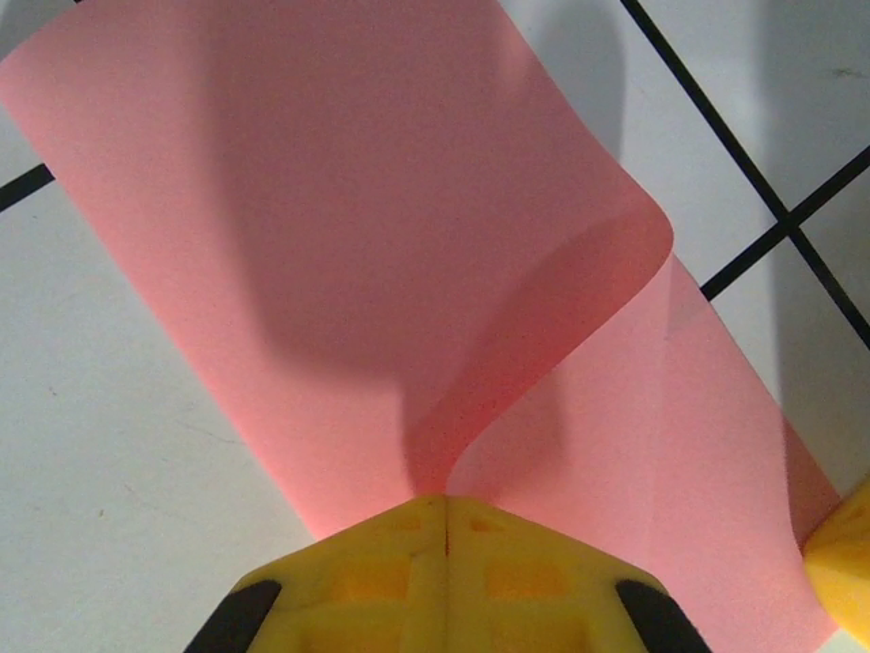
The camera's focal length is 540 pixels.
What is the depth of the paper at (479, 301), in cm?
11.6
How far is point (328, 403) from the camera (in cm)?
10.7
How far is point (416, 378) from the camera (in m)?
0.110
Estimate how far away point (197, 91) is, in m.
0.107
